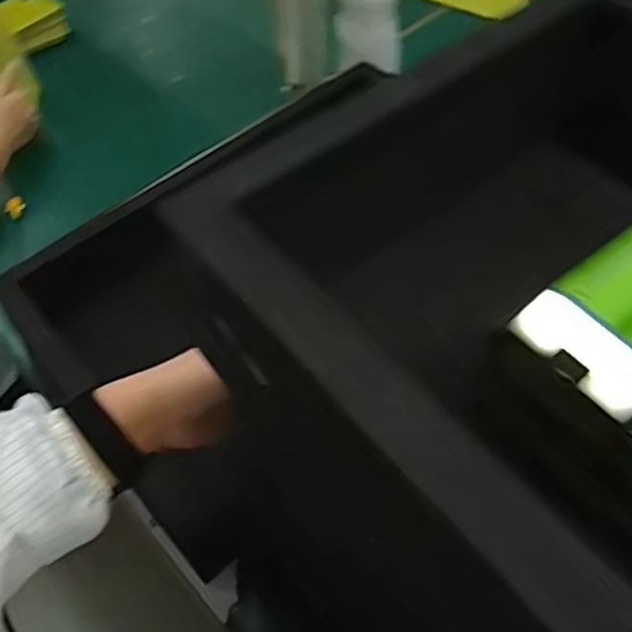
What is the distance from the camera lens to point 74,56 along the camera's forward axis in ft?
3.92

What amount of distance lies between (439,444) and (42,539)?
0.893ft

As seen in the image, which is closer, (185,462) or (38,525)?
(38,525)

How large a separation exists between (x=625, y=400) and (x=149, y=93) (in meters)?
1.07

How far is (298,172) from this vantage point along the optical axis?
0.29m

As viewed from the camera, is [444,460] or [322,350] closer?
[444,460]

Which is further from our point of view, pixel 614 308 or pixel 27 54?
pixel 27 54

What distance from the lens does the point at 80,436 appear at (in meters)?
0.41

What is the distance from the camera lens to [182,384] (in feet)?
1.43

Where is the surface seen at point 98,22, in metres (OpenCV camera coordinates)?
(-0.408, -0.552, 1.231)

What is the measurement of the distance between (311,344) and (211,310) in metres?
0.05

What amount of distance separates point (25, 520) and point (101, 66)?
1.01 meters

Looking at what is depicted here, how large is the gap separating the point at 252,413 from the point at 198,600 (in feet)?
0.80

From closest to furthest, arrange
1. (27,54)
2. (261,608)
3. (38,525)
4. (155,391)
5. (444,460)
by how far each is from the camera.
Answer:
(444,460)
(38,525)
(155,391)
(261,608)
(27,54)

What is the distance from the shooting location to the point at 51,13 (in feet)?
3.87

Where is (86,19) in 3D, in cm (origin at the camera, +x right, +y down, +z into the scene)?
(-42.7, -55.2, 121.7)

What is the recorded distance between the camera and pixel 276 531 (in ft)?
2.10

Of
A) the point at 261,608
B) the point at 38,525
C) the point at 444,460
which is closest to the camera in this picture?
the point at 444,460

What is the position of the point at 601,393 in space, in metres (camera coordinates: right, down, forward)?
(0.107, 0.029, 0.261)

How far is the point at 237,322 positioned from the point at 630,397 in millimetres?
155

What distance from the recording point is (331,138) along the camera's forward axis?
0.30m

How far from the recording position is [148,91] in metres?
1.16

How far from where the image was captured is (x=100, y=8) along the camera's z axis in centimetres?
125.9
